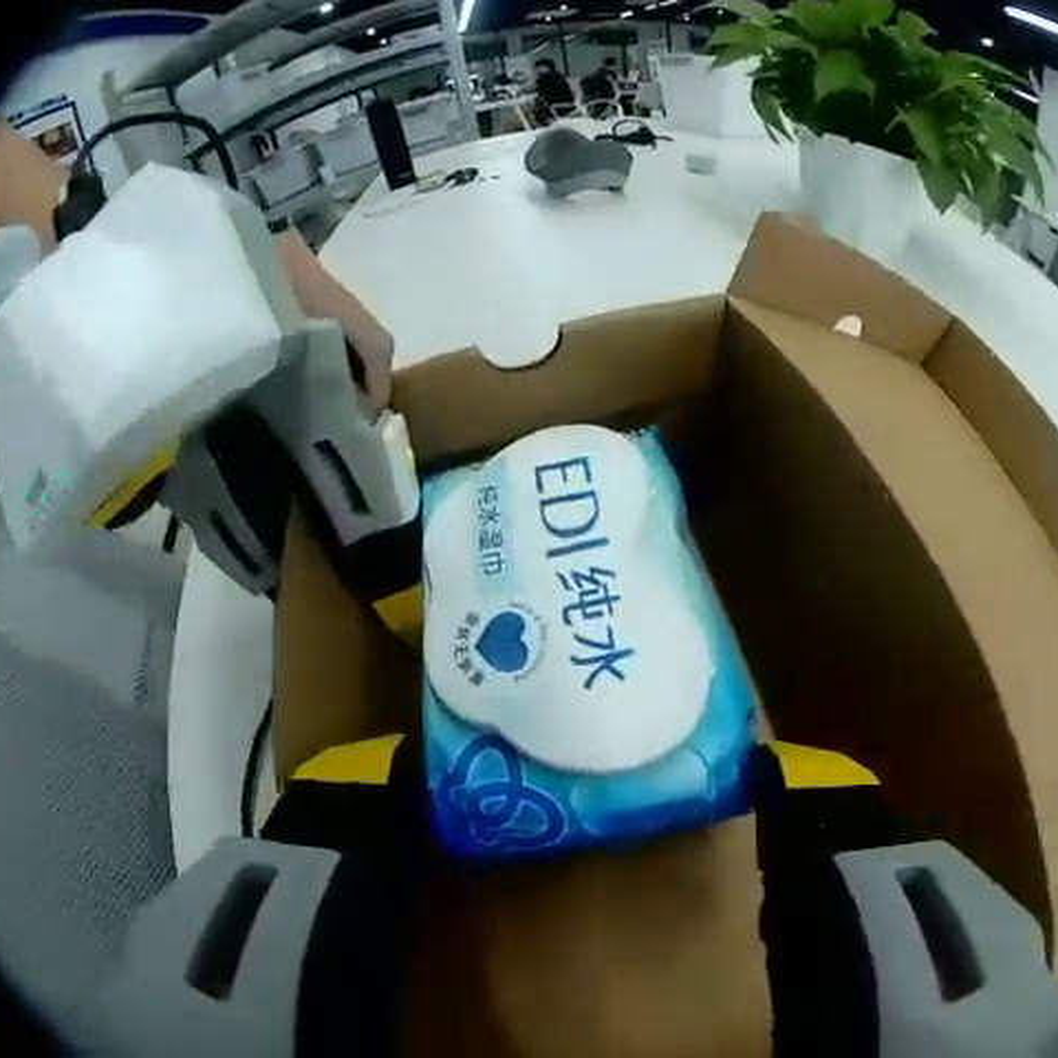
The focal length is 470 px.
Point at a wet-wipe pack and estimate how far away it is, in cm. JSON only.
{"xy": [587, 688], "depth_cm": 10.6}
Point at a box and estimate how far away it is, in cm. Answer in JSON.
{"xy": [920, 560], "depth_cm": 8.6}
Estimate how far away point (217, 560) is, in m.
0.122
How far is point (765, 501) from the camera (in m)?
0.150
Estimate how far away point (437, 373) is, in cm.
14.2
